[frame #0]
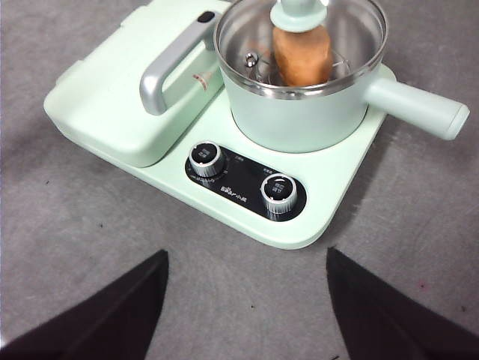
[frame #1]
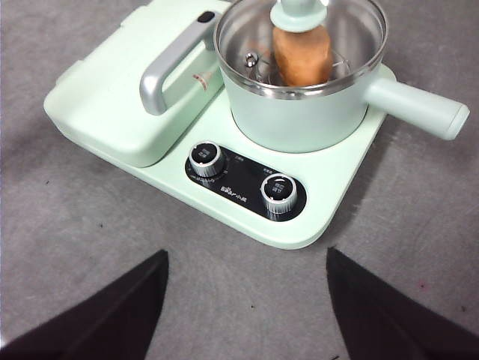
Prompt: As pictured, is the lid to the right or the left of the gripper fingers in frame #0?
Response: right

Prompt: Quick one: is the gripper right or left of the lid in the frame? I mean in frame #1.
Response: left

